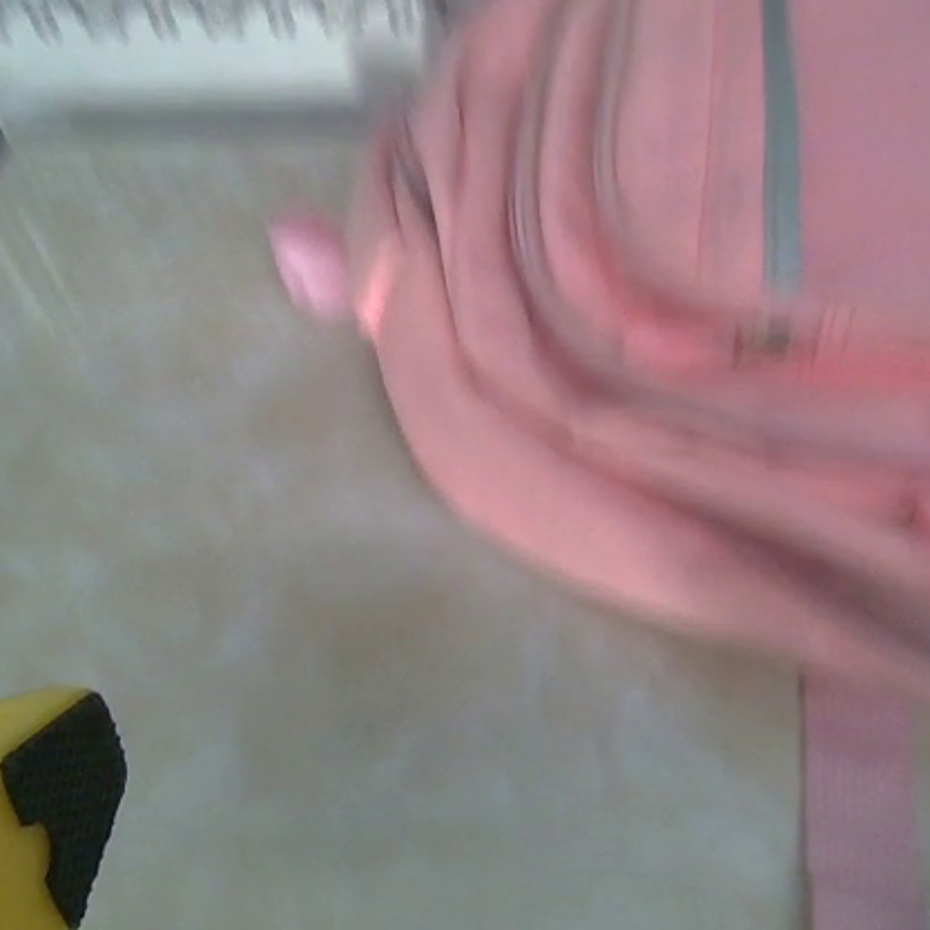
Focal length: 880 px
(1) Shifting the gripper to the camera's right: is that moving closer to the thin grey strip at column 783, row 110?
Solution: yes
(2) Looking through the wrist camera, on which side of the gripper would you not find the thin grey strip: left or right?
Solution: left
